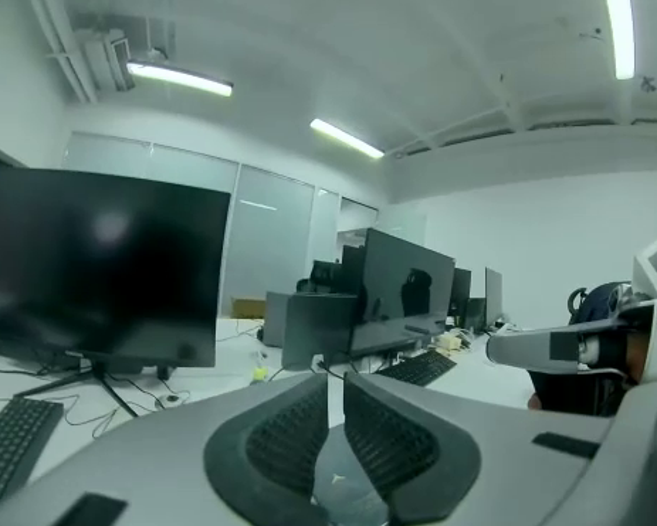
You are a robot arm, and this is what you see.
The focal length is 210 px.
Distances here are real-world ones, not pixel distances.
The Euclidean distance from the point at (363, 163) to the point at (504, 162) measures 2.55 m.
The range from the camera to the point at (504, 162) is 2.69 m.
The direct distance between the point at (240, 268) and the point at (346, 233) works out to 2.05 m.
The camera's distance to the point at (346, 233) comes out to 4.07 m.
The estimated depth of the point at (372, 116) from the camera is 3.30 m.
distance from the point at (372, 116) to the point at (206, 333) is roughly 4.08 m
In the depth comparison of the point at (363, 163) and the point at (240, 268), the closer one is the point at (240, 268).
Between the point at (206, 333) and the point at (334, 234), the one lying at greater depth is the point at (334, 234).
